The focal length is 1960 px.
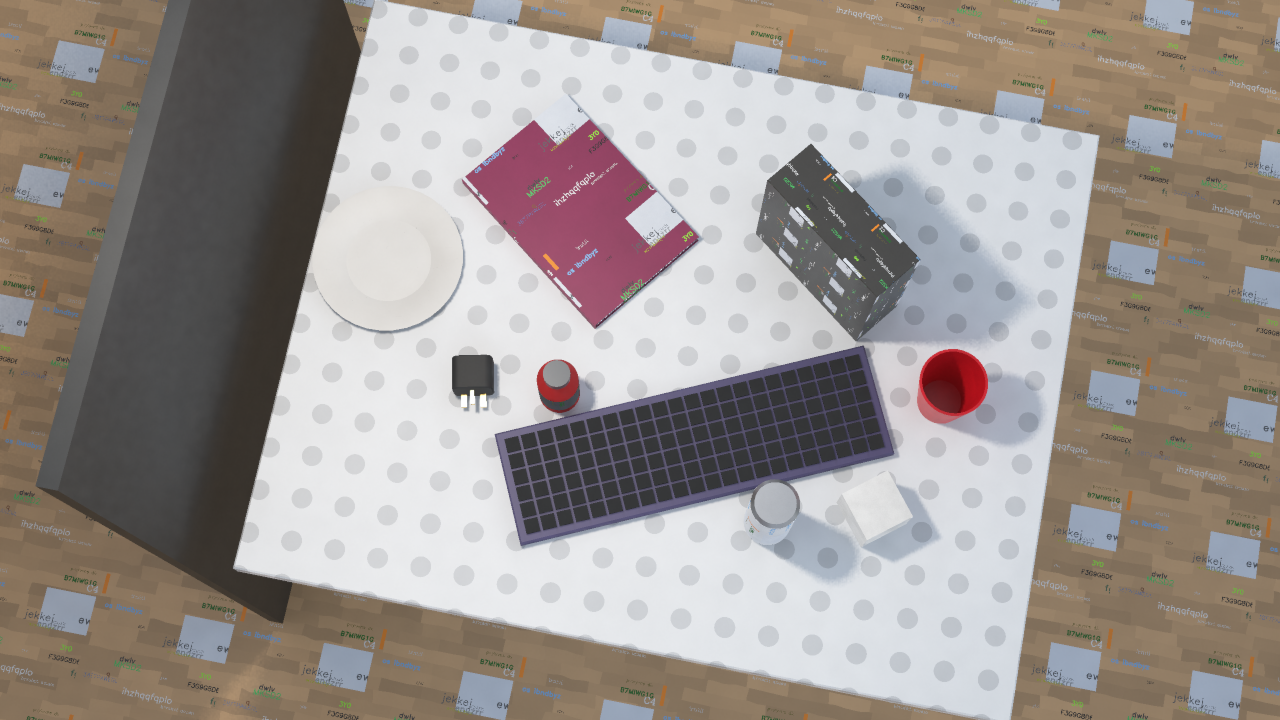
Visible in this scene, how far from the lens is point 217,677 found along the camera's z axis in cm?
276.5

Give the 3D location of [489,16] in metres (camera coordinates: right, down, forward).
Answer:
(-0.230, -0.526, 3.000)

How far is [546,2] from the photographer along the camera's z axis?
3006mm

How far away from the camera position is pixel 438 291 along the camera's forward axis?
2.256 metres

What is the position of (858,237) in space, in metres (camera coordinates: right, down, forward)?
(0.232, -0.130, 2.082)

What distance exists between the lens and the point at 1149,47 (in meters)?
2.994

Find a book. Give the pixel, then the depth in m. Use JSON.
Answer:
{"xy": [580, 210], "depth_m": 2.276}

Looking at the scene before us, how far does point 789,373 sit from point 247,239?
0.625m

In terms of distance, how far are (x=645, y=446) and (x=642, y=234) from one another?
250mm

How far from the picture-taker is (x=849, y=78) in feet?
9.776

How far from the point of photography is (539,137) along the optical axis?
2.297 metres

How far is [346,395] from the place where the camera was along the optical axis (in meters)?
2.239

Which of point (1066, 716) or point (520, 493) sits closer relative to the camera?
point (520, 493)

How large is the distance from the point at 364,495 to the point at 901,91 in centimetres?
118.3

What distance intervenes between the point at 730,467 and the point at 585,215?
0.340 meters

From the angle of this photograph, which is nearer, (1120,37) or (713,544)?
(713,544)

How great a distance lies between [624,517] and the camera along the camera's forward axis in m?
2.194

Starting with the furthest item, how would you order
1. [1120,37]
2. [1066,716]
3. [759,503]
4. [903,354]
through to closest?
1. [1120,37]
2. [1066,716]
3. [903,354]
4. [759,503]

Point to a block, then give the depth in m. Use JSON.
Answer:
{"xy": [874, 508], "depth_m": 2.154}
